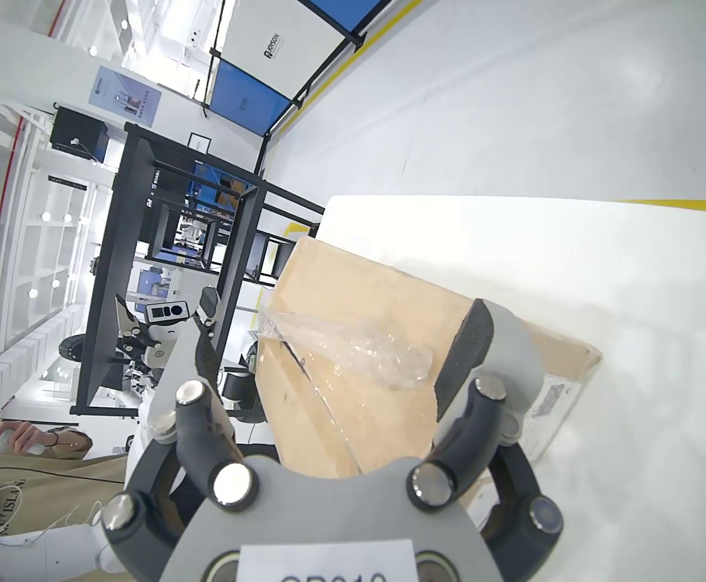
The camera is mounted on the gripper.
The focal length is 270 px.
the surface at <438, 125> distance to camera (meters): 1.277
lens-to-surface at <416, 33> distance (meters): 1.575
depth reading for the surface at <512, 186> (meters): 0.917
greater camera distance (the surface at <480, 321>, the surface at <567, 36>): surface at <567, 36>
